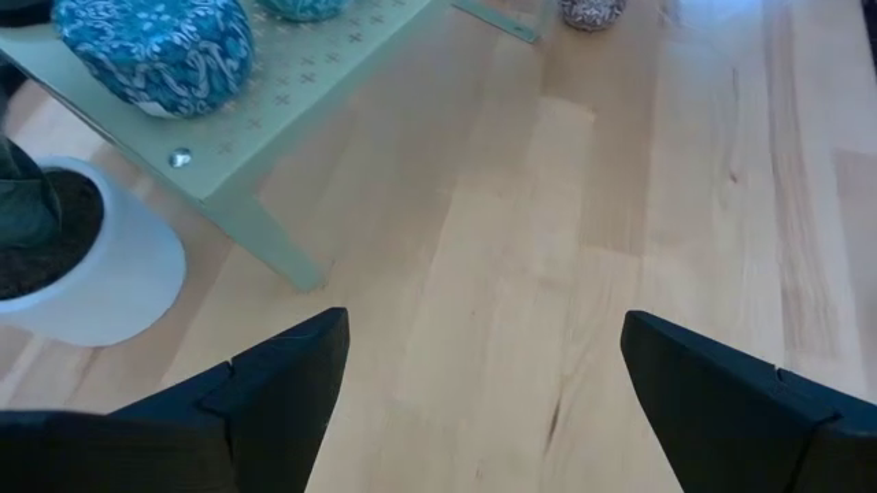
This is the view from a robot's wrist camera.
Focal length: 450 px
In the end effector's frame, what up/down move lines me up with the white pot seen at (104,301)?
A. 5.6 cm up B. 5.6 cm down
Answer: B. 5.6 cm down
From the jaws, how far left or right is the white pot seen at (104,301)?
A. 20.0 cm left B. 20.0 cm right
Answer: A. 20.0 cm left
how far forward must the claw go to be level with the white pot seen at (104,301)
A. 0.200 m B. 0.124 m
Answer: B. 0.124 m
